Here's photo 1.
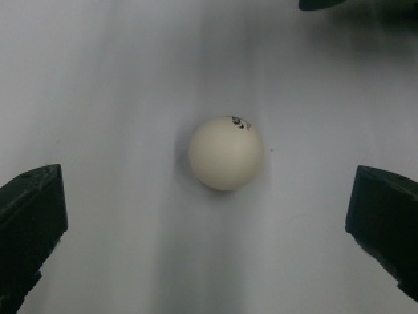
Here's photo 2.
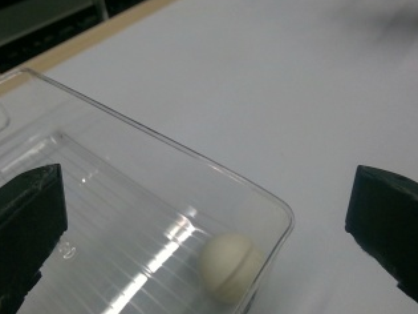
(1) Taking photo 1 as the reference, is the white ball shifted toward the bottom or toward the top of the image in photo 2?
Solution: Toward the bottom.
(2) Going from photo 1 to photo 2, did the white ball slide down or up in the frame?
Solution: Down.
